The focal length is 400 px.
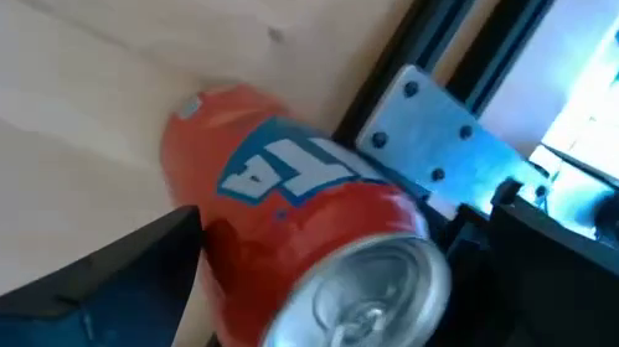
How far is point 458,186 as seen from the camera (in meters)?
0.258

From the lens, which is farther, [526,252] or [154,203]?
[154,203]

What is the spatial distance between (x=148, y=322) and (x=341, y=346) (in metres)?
0.049

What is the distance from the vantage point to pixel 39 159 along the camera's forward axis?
0.171 m

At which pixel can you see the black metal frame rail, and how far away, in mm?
(503, 19), 235 mm

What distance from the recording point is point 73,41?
0.158m

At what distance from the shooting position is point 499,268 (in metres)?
0.118

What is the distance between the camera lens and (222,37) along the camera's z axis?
0.182 m

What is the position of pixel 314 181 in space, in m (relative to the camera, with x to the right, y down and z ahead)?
(0.001, 0.002, 0.104)

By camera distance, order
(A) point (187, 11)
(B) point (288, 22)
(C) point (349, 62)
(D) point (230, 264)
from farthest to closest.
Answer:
(C) point (349, 62) > (B) point (288, 22) > (A) point (187, 11) > (D) point (230, 264)

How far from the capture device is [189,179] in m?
0.136

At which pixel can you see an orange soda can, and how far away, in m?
(290, 231), 0.095 m

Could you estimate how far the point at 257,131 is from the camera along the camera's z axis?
0.132 meters

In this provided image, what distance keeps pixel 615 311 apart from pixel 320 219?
5.9 cm

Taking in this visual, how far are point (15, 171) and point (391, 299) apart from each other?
0.161 metres

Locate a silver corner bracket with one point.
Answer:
[440, 145]

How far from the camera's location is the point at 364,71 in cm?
22.1

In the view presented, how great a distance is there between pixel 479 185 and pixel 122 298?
24.5cm

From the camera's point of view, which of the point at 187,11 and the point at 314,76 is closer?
the point at 187,11

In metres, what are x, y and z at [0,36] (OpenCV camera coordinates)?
(-0.114, -0.051, 0.148)
